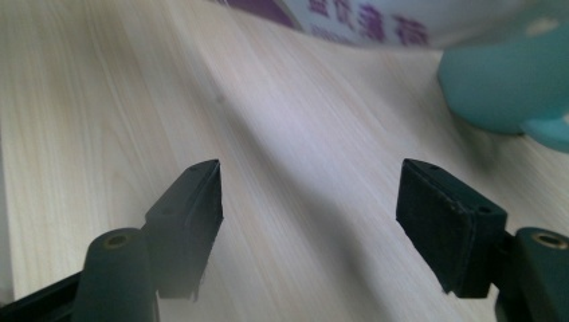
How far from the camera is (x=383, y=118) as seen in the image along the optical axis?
18.2 cm

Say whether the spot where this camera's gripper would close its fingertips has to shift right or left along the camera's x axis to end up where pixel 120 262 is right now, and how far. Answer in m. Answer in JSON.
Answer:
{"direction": "left", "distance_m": 0.042}

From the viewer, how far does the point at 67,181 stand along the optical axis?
18.5cm

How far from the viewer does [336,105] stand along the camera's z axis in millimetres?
189

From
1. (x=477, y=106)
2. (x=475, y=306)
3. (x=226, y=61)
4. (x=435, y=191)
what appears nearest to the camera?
(x=435, y=191)

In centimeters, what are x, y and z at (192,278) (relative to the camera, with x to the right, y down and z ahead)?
(-2.2, 2.8, 7.0)

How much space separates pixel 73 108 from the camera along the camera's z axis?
211 millimetres

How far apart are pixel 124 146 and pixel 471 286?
0.20 metres

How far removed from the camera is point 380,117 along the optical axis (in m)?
0.18

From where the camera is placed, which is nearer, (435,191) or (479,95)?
(435,191)

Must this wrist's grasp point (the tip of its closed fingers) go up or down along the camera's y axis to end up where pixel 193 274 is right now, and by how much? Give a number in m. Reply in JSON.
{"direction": "down", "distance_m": 0.021}

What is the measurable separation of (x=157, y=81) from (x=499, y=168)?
0.23 meters

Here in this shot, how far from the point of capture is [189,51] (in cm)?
22.5

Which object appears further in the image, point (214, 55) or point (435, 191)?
point (214, 55)

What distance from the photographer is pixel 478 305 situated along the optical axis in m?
0.14

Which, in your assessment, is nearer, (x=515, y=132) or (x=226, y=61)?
(x=515, y=132)

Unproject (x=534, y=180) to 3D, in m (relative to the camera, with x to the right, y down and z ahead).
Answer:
(0.137, 0.011, 0.158)

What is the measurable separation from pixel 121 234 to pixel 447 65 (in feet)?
0.62

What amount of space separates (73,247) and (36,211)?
38 mm

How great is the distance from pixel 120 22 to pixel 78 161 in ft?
0.43

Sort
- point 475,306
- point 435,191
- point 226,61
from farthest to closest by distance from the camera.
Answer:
point 226,61, point 475,306, point 435,191

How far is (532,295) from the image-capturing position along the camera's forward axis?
5.4cm

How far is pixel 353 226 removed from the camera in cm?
15.7

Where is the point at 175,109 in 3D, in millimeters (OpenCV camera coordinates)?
(-76, -36, 202)

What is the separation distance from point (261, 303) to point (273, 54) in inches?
6.47

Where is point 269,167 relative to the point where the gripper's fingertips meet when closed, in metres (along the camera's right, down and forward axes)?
(-0.018, -0.003, 0.064)

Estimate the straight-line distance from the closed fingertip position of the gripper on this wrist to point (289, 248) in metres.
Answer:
0.06
